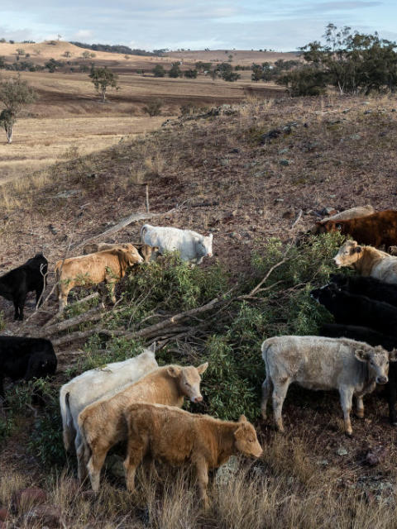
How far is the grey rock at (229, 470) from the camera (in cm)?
592.2
